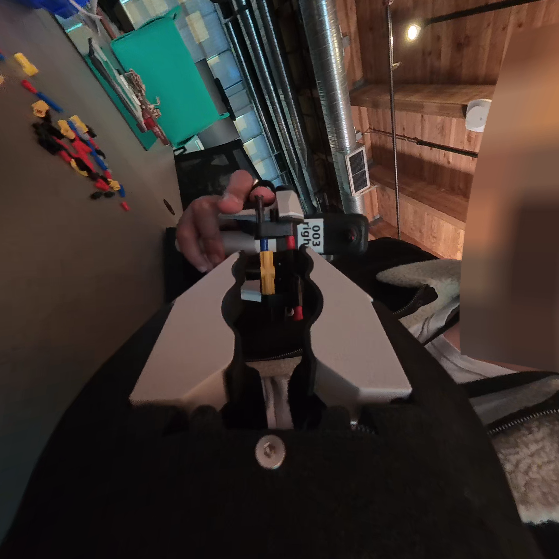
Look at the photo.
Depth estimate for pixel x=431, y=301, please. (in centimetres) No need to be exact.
35 centimetres.

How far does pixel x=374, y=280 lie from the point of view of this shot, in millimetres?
405 millimetres.

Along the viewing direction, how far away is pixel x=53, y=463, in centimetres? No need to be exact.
5 centimetres.

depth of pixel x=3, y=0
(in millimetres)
272 millimetres.

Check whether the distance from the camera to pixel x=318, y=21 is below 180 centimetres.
No.

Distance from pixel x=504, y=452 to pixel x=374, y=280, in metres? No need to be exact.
0.24 metres.

